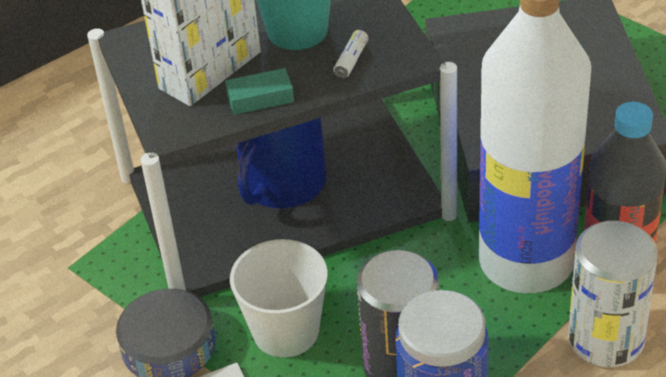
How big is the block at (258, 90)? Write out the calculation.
Physical size ≈ 5.4 cm
Edge pixels: (229, 97), (291, 84)
Apparent size = √((291 - 229)² + (97 - 84)²) = 63 px
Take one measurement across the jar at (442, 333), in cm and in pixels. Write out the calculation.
Physical size ≈ 7.0 cm
Edge pixels: (396, 333), (487, 333)
Apparent size = 487 - 396 = 91 px
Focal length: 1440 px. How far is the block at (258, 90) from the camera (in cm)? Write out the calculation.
Depth = focal length × physical size / apparent size = 1440 × 5.4 / 63 = 123.4 cm
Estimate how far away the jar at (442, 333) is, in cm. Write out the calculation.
Depth = focal length × physical size / apparent size = 1440 × 7.0 / 91 = 110.8 cm
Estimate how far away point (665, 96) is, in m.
1.483
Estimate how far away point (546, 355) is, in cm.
126.1
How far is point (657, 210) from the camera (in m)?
1.242
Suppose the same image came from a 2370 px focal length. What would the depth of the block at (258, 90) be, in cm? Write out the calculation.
Depth = focal length × physical size / apparent size = 2370 × 5.4 / 63 = 203.1 cm
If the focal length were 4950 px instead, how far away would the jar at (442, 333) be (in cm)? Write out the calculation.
Depth = focal length × physical size / apparent size = 4950 × 7.0 / 91 = 380.8 cm
